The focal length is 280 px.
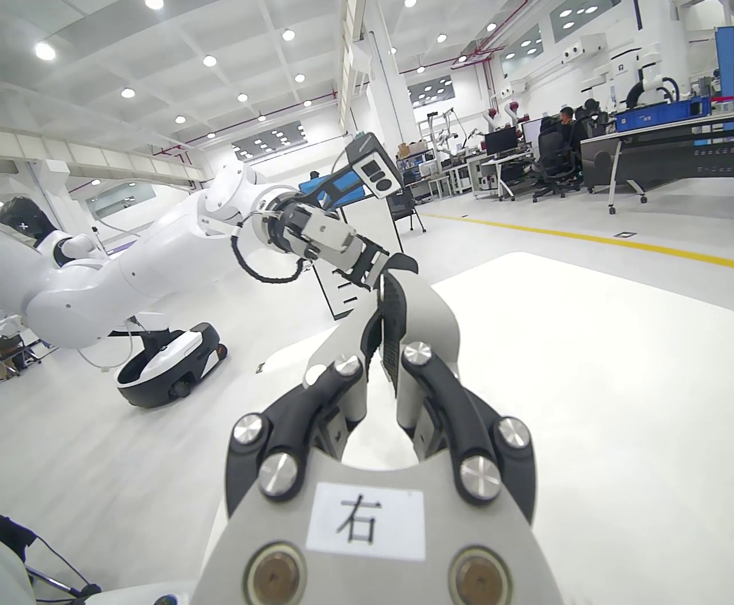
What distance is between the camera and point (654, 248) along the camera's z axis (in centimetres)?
169.8

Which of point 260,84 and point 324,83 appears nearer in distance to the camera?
point 260,84

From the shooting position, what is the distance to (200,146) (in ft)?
19.89

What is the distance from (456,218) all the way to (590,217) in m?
2.00

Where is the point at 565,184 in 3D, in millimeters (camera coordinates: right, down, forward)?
(2697, -1436, 3774)

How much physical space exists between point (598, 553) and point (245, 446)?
0.718 feet

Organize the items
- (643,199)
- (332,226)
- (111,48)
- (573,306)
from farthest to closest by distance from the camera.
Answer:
(111,48), (643,199), (573,306), (332,226)

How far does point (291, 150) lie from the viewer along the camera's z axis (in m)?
6.17

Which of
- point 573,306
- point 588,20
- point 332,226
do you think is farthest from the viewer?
point 588,20

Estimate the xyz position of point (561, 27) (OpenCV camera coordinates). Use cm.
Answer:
(379.2, -525.9, 510.4)

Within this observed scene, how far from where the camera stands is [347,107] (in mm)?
6014

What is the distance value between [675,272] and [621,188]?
7.615 ft

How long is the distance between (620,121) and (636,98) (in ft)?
3.02

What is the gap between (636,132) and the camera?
6.720 feet

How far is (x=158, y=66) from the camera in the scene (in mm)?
3921

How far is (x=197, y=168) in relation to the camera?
242.82 inches

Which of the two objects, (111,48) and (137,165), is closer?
(111,48)

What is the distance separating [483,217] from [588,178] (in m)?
1.28

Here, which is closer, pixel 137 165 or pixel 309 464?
pixel 309 464

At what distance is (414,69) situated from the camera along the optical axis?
20.014 ft

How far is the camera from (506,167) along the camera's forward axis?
424.2 cm

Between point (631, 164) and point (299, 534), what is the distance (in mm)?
3483

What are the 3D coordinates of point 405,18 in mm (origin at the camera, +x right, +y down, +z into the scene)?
(588, -4981, 4816)
